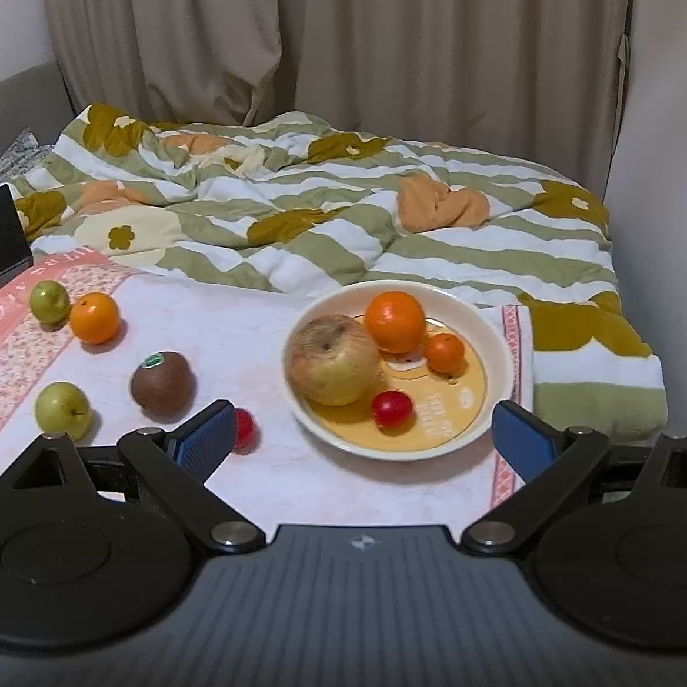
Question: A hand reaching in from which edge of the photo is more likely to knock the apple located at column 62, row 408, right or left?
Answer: left

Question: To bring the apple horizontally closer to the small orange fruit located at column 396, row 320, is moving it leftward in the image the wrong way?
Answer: yes

